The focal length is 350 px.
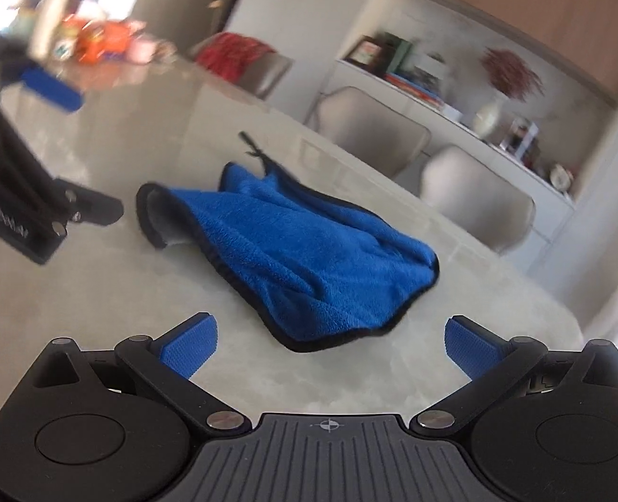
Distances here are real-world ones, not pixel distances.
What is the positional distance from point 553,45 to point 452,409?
5.487 feet

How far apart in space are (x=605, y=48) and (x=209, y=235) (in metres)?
1.694

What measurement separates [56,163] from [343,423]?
395 mm

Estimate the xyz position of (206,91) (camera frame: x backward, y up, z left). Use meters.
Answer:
(-0.784, 0.386, 0.256)

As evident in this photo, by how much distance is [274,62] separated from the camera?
1.239 m

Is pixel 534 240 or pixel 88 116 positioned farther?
pixel 534 240

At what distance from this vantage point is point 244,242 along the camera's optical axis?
28.7 centimetres

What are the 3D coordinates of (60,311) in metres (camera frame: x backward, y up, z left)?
(-0.189, -0.041, 0.163)

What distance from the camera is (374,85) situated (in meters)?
1.447

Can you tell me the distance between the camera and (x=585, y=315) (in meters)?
1.194

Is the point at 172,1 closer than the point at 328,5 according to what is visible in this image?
No

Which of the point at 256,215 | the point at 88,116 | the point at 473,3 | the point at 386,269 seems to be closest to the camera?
the point at 256,215

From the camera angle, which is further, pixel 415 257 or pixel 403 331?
pixel 415 257

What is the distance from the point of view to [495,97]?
52.46 inches

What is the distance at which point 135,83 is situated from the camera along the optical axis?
62.3 cm

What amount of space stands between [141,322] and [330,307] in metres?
0.143

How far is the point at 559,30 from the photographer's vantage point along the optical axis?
1.014 m

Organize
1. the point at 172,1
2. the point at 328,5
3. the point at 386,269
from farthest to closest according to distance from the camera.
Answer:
the point at 172,1 > the point at 328,5 > the point at 386,269

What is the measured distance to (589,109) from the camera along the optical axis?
3.971 ft

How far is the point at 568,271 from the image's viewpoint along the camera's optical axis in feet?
3.952

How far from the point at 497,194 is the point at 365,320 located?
1.093 meters

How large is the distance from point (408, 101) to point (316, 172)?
100.3 centimetres

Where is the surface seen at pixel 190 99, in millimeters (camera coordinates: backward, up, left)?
(-672, 315, 253)
